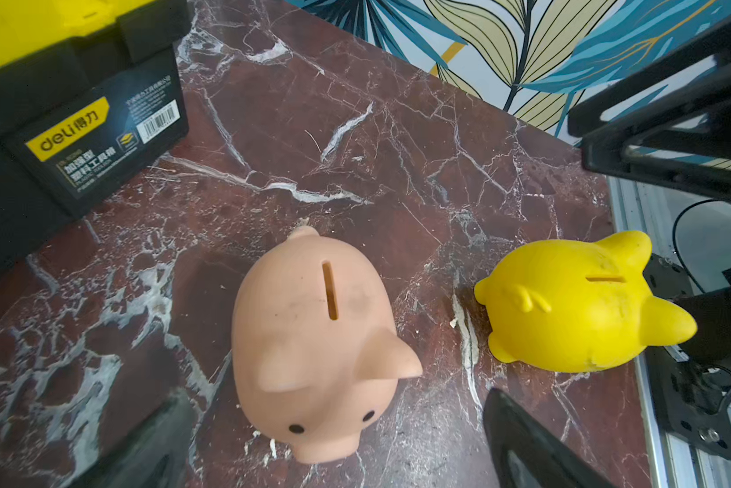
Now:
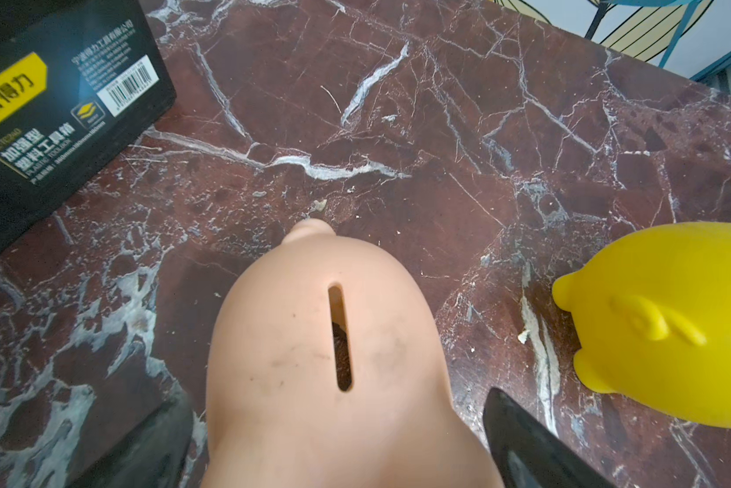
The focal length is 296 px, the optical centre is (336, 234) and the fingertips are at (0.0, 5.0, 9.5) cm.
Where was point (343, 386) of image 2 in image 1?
[332, 317]
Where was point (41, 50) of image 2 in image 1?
[108, 95]
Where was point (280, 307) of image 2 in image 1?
[292, 273]
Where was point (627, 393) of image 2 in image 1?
[521, 359]
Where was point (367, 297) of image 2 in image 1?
[346, 269]
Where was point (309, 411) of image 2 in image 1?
[314, 330]
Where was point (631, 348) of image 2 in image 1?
[517, 321]
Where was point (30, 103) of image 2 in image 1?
[92, 132]
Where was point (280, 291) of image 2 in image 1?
[291, 265]
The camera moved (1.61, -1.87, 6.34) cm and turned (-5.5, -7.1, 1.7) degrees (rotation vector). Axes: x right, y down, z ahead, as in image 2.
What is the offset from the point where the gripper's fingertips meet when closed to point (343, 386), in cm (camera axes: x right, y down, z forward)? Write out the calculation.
In image 1: (332, 317)
Lens distortion: small
With the camera's turn undone = (332, 317) rotated by (5.5, 7.1, -1.7) degrees = (371, 287)
Shift in y = 287 - 386 = -99 px
Pixels from centre = 287 - 234 = 53 px
Depth = (focal length * move down - pixels from centre * move ahead) / shift = (296 * (-1.87) - 53 * 6.34) / (-99) = (-553.52 - 336.02) / (-99) = -889.54 / (-99) = 9.0 cm
Right of the camera ≈ 0.2 cm
Down from the camera ≈ 4.3 cm
Offset = (right, down, depth) - fingertips = (0.2, 4.3, 9.0) - (0.0, 5.0, 9.5) = (0.2, -0.7, -0.5) cm
Between the fingers? yes
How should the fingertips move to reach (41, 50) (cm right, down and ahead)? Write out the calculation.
In image 1: (108, 95)
Lens distortion: small
With the camera's turn undone = (108, 95) rotated by (5.5, 7.1, -1.7) degrees = (148, 78)
Shift in x = 148 - 41 = 107 px
Pixels from centre = 148 - 336 = -188 px
Depth = (focal length * move right - pixels from centre * move ahead) / shift = (296 * 1.61 - (-188) * 6.34) / 107 = (476.56 - (-1191.92)) / 107 = 1668.48 / 107 = 15.6 cm
Right of the camera ≈ -15.6 cm
Down from the camera ≈ -9.1 cm
Offset = (right, down, depth) - fingertips = (-15.6, -9.1, 15.6) - (0.0, 5.0, 9.5) = (-15.6, -14.1, 6.1) cm
Between the fingers? no
